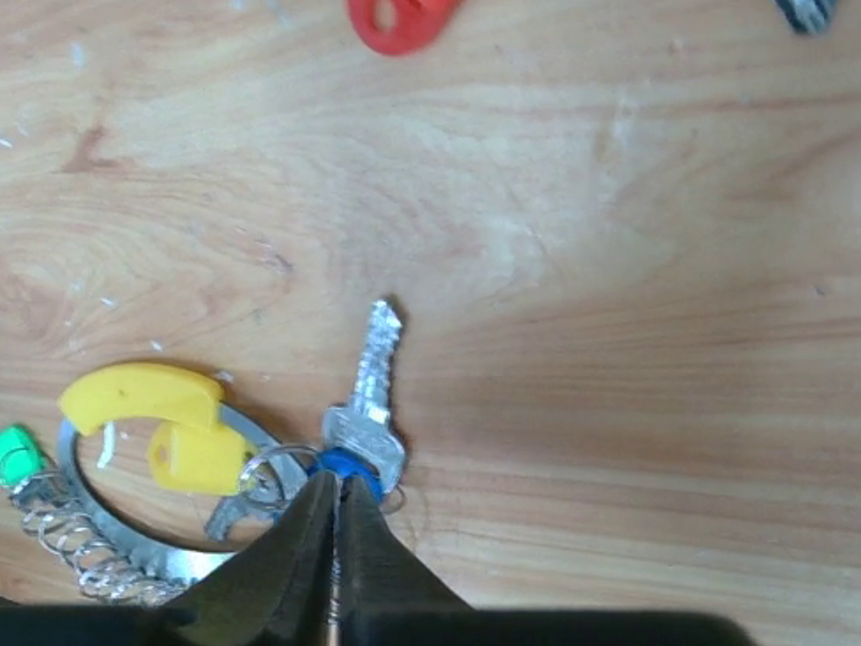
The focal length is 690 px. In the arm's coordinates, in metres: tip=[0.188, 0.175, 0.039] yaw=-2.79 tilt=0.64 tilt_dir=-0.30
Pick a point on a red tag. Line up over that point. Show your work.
Red tag: pixel (420, 9)
Going straight down, the gripper lands at: (399, 436)
Error right in the picture ≈ 0.003 m
Error up in the picture ≈ 0.092 m
Picture right, in the arm's axes = (cos(yaw), sin(yaw)) = (cos(-2.79), sin(-2.79)) = (-0.939, -0.344)
Picture up, in the arm's axes = (-sin(yaw), cos(yaw)) = (0.344, -0.939)
Move = error right × picture right + error up × picture up = 0.003 × (-0.939, -0.344) + 0.092 × (0.344, -0.939) = (0.029, -0.087) m
Goal = tip + move = (0.188, 0.175) + (0.029, -0.087) = (0.217, 0.088) m
Distance to move = √(0.029² + (-0.087)²) = 0.092 m
Lined up to begin with (within 0.02 m)? 0.092 ≥ 0.02, so no
